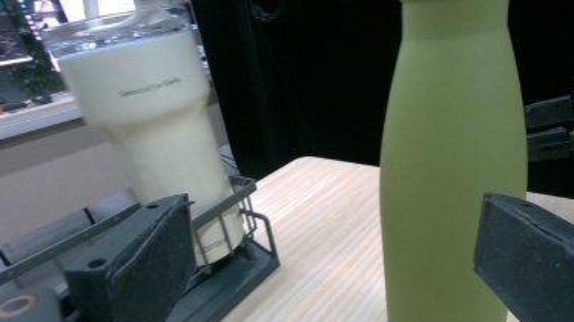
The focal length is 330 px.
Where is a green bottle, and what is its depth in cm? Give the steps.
Location: (451, 177)
Edge pixels: (381, 184), (525, 184)
Span in pixels = 525 - 381 = 144 px
Physical span ≈ 6.4 cm
Distance from the camera = focal length * physical span / span in pixels = 330 * 6.4 / 144 = 14.7 cm
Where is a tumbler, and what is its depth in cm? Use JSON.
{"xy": [155, 131], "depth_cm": 24.6}
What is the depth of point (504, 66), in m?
0.13
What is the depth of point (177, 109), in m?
0.24
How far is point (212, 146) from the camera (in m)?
0.29
